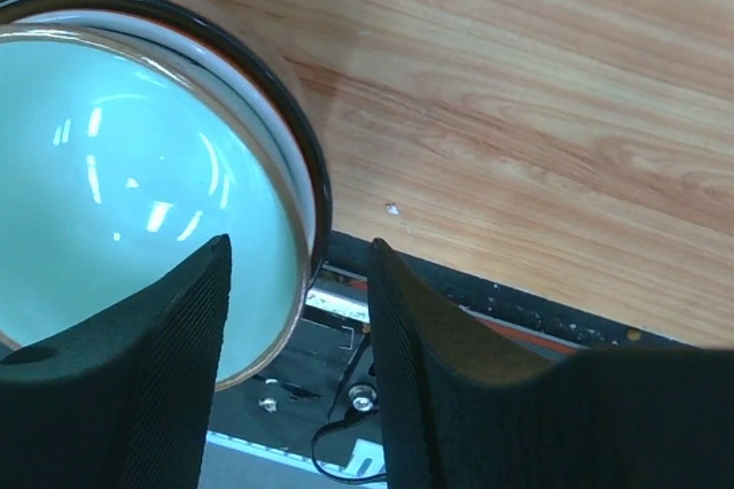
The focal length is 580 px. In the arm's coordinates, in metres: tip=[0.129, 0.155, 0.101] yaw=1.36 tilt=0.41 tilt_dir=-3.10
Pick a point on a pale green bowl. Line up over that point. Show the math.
Pale green bowl: at (75, 165)
Where the gripper would land: (297, 247)
Gap right in the image ≈ -0.076 m
Gap up in the image ≈ 0.004 m
Image right, in the arm's axes = (cos(yaw), sin(yaw)) = (cos(1.36), sin(1.36)) = (0.209, 0.978)
Image up, in the arm's axes = (-sin(yaw), cos(yaw)) = (-0.978, 0.209)
Move = gap right · image right + gap up · image up = -0.076 · (0.209, 0.978) + 0.004 · (-0.978, 0.209) = (-0.020, -0.073) m
New position = tip + move = (0.129, 0.155) + (-0.020, -0.073) = (0.109, 0.082) m
Distance to move = √((-0.020)² + (-0.073)²) = 0.076 m
Lined up to begin with (within 0.02 m)? 0.076 ≥ 0.02, so no
